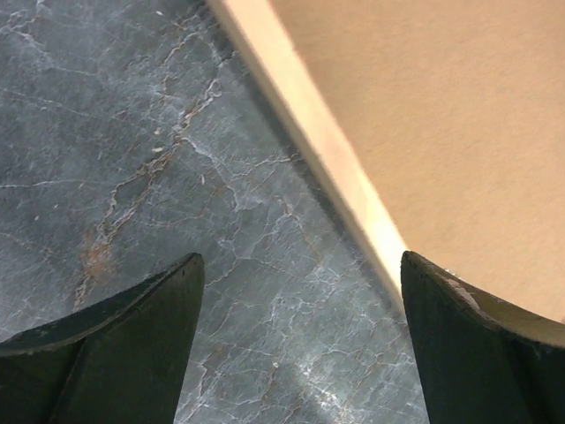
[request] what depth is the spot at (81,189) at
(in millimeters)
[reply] 153
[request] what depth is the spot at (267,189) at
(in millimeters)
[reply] 176
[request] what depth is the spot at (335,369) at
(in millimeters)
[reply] 216
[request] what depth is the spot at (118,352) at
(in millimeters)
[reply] 82
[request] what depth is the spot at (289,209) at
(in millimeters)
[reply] 182
